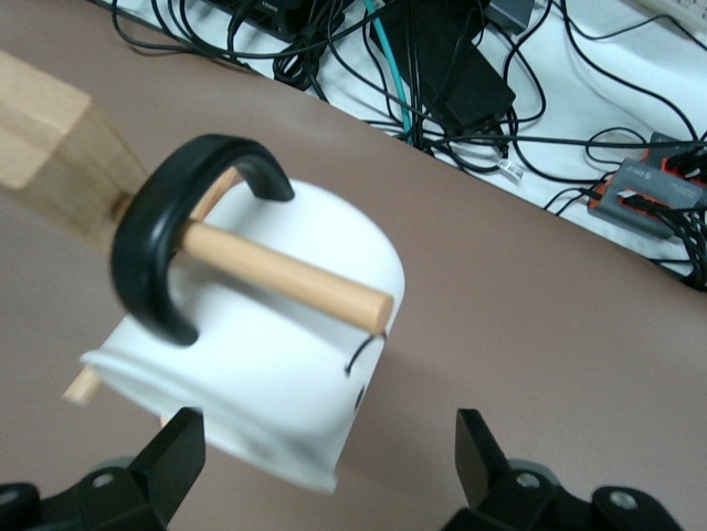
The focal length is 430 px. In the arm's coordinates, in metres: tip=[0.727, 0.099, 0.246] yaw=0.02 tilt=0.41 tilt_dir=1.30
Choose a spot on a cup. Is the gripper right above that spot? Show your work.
Cup: pixel (286, 365)
Where the gripper would land: (330, 432)
Gap right in the picture ≈ -0.017 m
Gap up in the picture ≈ 0.021 m
Picture right, in the arm's axes = (cos(yaw), sin(yaw)) = (cos(0.02), sin(0.02)) = (1.000, 0.020)
Picture up, in the arm's axes = (-sin(yaw), cos(yaw)) = (-0.020, 1.000)
Move = gap right × picture right + gap up × picture up = -0.017 × (1.000, 0.020) + 0.021 × (-0.020, 1.000) = (-0.017, 0.021) m
Goal = tip + move = (0.727, 0.099) + (-0.017, 0.021) = (0.710, 0.120) m
Length of the move = √((-0.017)² + 0.021²) = 0.027 m
Lined up (within 0.02 m)? 0.027 ≥ 0.02, so no
